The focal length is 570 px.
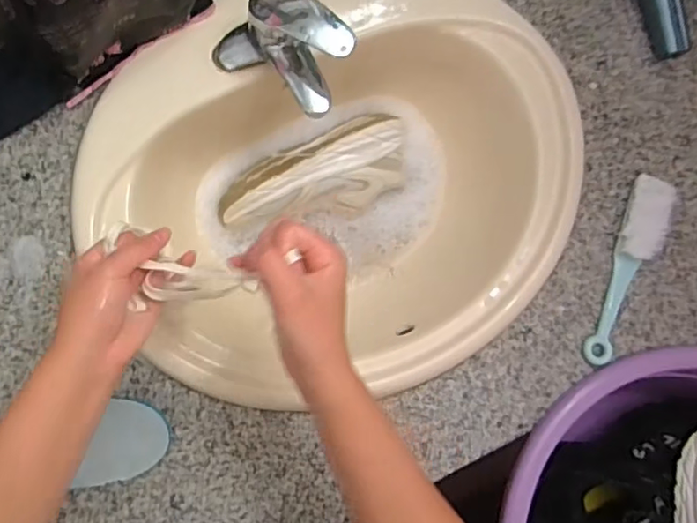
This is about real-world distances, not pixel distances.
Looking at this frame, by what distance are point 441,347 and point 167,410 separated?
283 millimetres

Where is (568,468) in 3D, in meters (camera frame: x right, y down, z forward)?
(0.241, 0.227, 0.673)

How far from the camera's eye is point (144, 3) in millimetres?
506

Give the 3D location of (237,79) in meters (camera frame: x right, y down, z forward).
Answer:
(-0.118, -0.193, 0.591)

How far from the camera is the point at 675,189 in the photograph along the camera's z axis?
0.65 metres

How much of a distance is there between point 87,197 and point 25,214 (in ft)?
0.22

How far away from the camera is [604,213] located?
0.64 metres

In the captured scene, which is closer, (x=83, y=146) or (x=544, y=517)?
(x=83, y=146)

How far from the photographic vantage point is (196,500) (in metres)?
0.57

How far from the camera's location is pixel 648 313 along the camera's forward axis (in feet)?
2.10

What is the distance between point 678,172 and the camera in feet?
2.17

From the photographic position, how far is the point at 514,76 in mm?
627

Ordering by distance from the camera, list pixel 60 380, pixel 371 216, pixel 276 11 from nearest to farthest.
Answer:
pixel 60 380, pixel 276 11, pixel 371 216

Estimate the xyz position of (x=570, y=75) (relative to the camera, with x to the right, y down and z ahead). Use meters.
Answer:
(0.247, -0.209, 0.653)

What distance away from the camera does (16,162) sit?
1.831ft

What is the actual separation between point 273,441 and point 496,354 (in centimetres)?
24.4

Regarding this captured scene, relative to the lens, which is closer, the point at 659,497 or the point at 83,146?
the point at 83,146

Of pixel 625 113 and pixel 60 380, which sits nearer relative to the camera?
pixel 60 380

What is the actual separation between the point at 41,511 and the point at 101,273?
0.504ft

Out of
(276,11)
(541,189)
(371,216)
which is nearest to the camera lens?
(276,11)

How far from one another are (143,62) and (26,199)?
7.29 inches

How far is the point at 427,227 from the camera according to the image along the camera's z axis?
72.9 centimetres

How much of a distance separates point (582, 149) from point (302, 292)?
403mm
